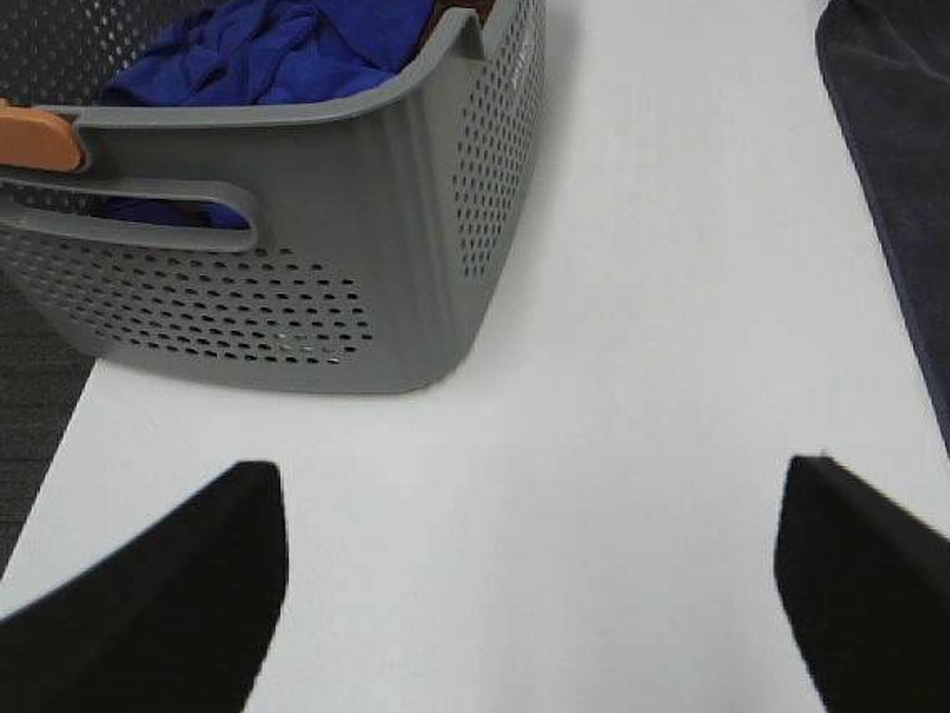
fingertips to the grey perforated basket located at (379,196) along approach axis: 20.8 cm
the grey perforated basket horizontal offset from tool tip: left 5.5 cm
